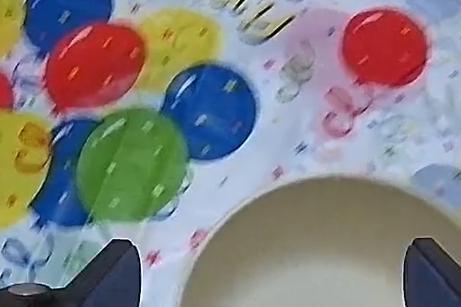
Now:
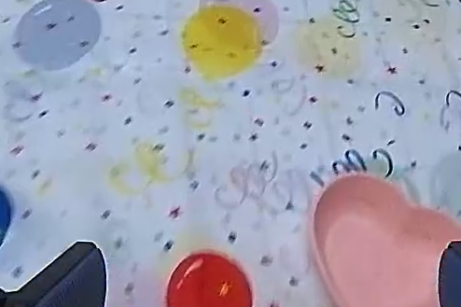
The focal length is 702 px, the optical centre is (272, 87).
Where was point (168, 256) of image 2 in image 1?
out of view
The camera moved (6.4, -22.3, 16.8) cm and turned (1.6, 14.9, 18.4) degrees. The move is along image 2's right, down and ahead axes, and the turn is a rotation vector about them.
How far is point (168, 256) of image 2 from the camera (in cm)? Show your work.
Match in image 1: out of view, so can't triangulate
Estimated depth ≈ 28.9 cm
